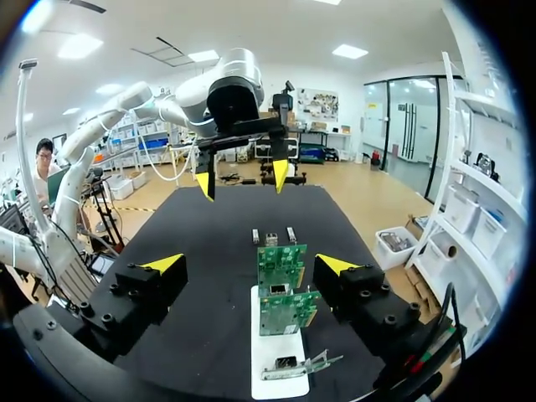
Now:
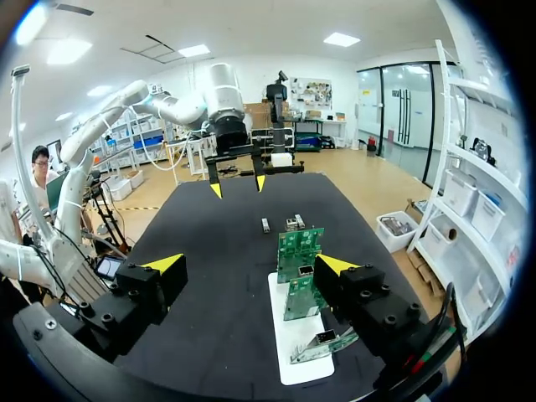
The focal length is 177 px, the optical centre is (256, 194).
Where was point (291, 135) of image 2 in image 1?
[296, 145]
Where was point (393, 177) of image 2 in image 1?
[395, 192]
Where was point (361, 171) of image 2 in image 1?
[363, 185]
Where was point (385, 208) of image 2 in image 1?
[385, 223]
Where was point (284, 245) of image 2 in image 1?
[263, 260]
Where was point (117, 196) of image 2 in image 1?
[118, 195]
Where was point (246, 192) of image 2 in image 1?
[243, 201]
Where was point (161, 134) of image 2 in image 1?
[166, 137]
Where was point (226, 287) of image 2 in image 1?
[208, 296]
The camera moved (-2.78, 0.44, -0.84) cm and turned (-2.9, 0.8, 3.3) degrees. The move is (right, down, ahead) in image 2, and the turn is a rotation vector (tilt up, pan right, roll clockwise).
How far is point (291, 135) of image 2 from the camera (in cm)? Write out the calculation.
In image 1: (296, 145)
Lens distortion: small
With the camera's turn undone = (296, 145) rotated by (2.9, -0.8, -3.3) degrees = (291, 133)
Shift in y = 133 − 135 = -2 px, too small to triangulate
Estimated depth ≈ 332.5 cm
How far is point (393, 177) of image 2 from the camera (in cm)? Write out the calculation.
In image 1: (395, 192)
Lens distortion: too large to triangulate
Estimated depth ≈ 236.7 cm
